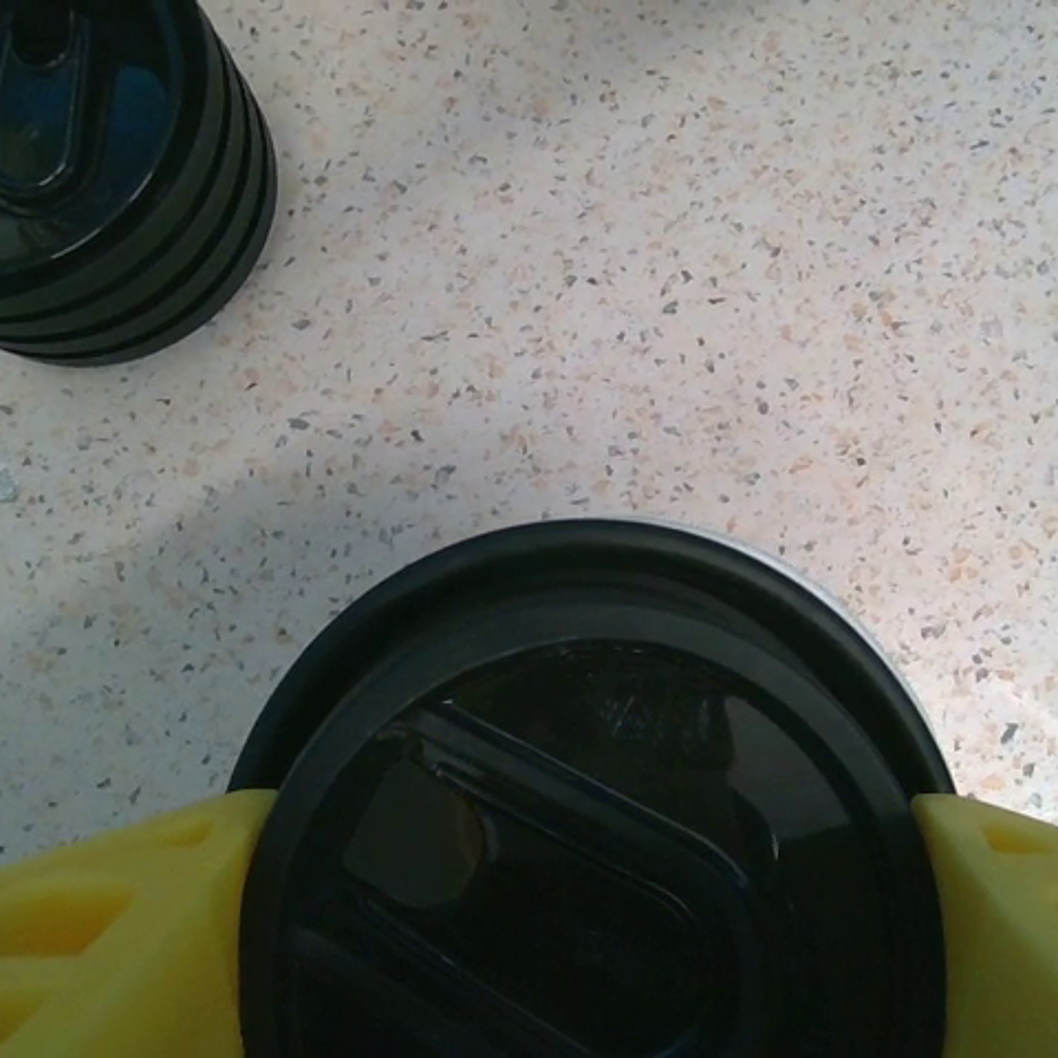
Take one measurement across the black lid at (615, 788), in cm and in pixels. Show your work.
Real size ≈ 6.8 cm
Edges: (281, 790), (948, 788)
Apparent size = √((948 - 281)² + (790 - 788)²) = 667 px
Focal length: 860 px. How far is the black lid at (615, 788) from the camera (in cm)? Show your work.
Distance = focal length · real size / apparent size = 860 · 6.8 / 667 = 8.8 cm
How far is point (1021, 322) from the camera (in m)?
0.219
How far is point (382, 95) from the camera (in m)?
0.230
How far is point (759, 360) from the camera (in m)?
0.216
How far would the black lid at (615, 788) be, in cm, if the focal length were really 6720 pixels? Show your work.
Distance = focal length · real size / apparent size = 6720 · 6.8 / 667 = 68.5 cm
